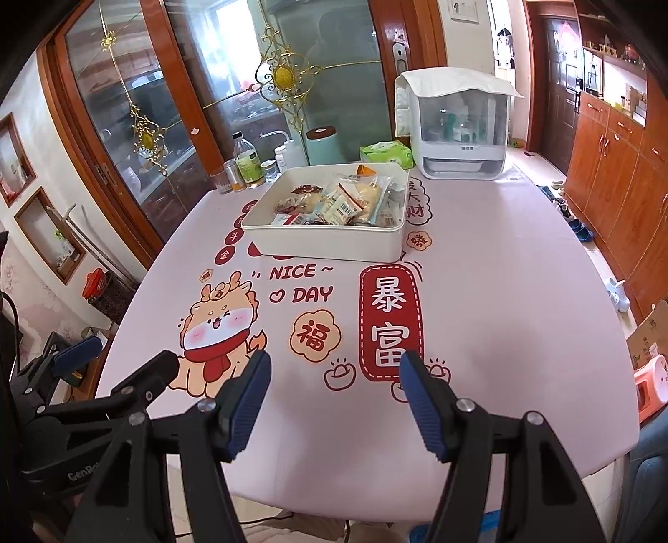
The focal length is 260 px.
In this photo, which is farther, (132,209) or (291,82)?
(132,209)

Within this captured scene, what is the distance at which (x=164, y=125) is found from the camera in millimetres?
685

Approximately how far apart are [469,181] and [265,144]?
656mm

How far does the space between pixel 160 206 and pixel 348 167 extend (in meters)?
1.193

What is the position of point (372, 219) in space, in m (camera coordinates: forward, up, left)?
(0.454, 0.125, -0.069)

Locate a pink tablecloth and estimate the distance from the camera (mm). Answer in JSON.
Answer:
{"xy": [501, 292], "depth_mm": 360}

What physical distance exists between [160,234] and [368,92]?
1.234 meters

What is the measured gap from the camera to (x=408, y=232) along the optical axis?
0.492 meters

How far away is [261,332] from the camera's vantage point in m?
0.409

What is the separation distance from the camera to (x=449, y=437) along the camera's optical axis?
2.63 inches

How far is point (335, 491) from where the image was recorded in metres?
0.237

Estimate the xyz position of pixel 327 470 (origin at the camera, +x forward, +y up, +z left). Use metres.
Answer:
(0.258, -0.226, 0.009)

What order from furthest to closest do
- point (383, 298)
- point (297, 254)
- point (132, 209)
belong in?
point (132, 209), point (297, 254), point (383, 298)

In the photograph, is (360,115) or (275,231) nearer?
(275,231)

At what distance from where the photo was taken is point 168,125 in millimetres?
691

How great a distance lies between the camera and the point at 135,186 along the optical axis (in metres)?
1.061

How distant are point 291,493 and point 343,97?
923mm

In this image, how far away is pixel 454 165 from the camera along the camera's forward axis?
0.555 meters
